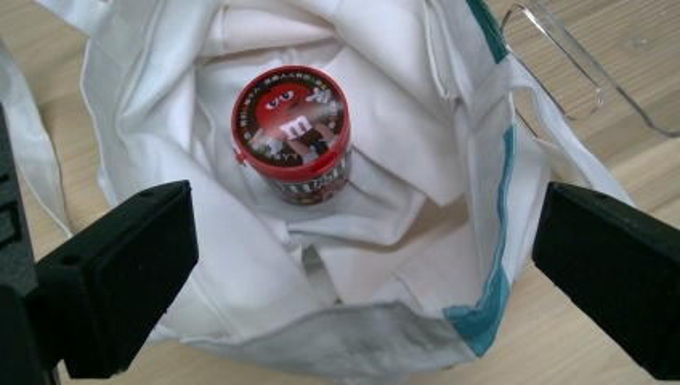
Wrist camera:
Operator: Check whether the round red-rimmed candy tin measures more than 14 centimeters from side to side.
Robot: nope
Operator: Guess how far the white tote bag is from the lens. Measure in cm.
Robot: Close to 20.7 centimeters.
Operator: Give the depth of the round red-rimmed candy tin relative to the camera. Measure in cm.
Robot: Approximately 18.5 centimeters.
